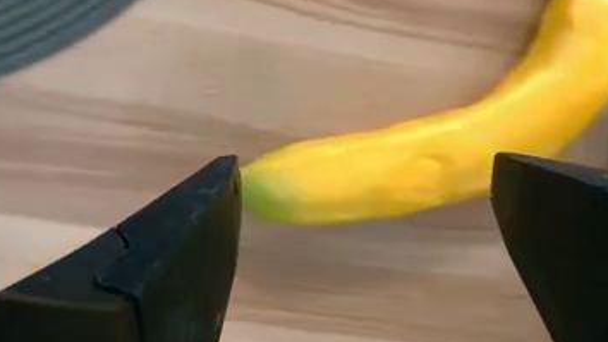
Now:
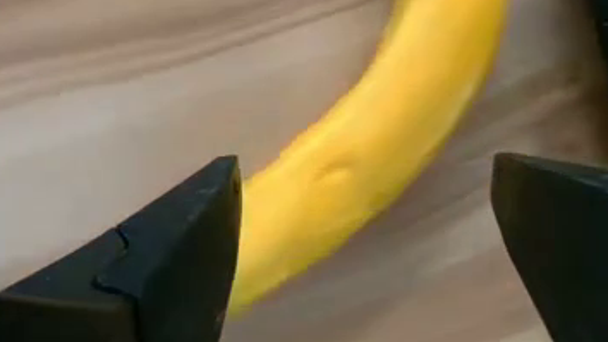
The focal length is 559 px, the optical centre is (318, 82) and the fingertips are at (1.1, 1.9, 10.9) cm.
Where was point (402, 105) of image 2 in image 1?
[501, 138]
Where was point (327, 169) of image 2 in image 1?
[425, 156]
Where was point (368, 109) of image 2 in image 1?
[474, 129]
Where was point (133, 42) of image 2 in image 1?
out of view
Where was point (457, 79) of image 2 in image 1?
[545, 141]
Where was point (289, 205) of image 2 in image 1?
[385, 167]
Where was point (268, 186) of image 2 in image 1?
[373, 147]
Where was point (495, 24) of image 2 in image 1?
[593, 115]
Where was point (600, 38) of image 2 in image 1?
out of view
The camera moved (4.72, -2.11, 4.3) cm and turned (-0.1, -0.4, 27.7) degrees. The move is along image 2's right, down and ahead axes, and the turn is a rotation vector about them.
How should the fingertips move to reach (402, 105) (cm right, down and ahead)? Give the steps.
Same point in image 1: (501, 138)
Lens distortion: small
Corrected for the turn = (501, 138) rotated by (0.1, 0.4, -27.7) degrees = (510, 45)
Shift in x = 510 - 402 = 108 px
Pixels from centre = 510 - 318 = 192 px
Depth = (focal length * move right - pixels from centre * move ahead) / shift = (559 * 4.72 - 192 * 4.3) / 108 = (2638.48 - 825.6) / 108 = 1812.88 / 108 = 16.8 cm
Right of the camera = (x - centre x) * depth / focal length = (402 - 318) * 16.8 / 559 = 2.5 cm
Down from the camera = (y - centre y) * depth / focal length = (105 - 82) * 16.8 / 559 = 0.7 cm
Offset = (right, down, depth) - fingertips = (2.5, 0.7, 16.8) - (1.1, 1.9, 10.9) = (1.4, -1.2, 5.9) cm
Between the fingers? no
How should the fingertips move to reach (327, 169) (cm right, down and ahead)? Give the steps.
Same point in image 1: (425, 156)
Lens distortion: small
Corrected for the turn = (425, 156) rotated by (0.1, 0.4, -27.7) degrees = (451, 96)
Shift in x = 451 - 327 = 124 px
Pixels from centre = 451 - 318 = 133 px
Depth = (focal length * move right - pixels from centre * move ahead) / shift = (559 * 4.72 - 133 * 4.3) / 124 = (2638.48 - 571.9) / 124 = 2066.58 / 124 = 16.7 cm
Right of the camera = (x - centre x) * depth / focal length = (327 - 318) * 16.7 / 559 = 0.3 cm
Down from the camera = (y - centre y) * depth / focal length = (169 - 82) * 16.7 / 559 = 2.6 cm
Offset = (right, down, depth) - fingertips = (0.3, 2.6, 16.7) - (1.1, 1.9, 10.9) = (-0.8, 0.7, 5.8) cm
Between the fingers? no
